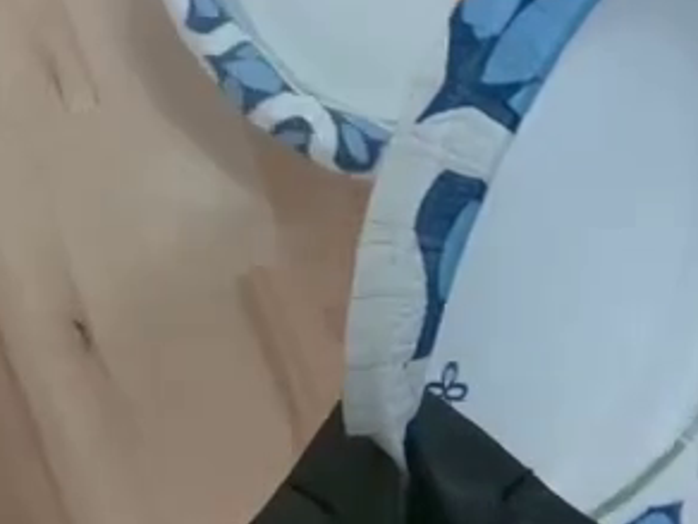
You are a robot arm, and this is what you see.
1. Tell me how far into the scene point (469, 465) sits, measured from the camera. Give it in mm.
Around 79mm
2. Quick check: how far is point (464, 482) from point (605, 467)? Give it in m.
Around 0.117m
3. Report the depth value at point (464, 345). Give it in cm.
Around 15.3cm
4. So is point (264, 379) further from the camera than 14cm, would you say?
Yes
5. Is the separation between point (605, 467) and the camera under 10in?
Yes
